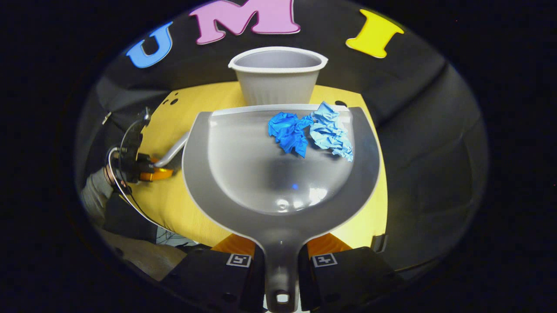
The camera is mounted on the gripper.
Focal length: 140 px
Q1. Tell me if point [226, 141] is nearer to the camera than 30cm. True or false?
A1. true

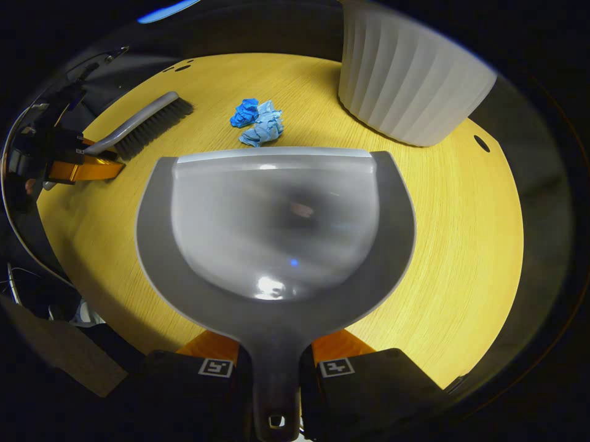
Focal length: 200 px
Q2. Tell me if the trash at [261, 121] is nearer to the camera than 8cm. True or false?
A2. false

